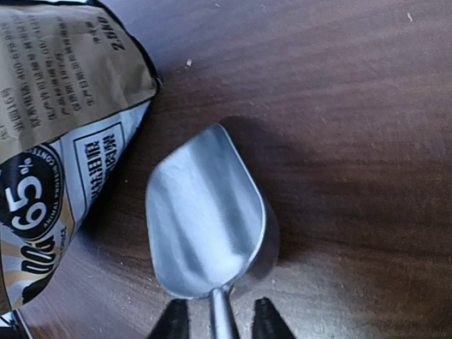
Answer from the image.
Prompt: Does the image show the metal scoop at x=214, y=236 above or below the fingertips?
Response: above

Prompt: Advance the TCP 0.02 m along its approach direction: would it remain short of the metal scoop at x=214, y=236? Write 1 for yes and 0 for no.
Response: 1

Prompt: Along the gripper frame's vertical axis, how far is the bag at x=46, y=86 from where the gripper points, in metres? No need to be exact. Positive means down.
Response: -0.06

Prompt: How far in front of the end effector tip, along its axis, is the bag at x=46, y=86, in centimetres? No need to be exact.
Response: 10

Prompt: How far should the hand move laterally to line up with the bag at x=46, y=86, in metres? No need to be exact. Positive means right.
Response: -0.11

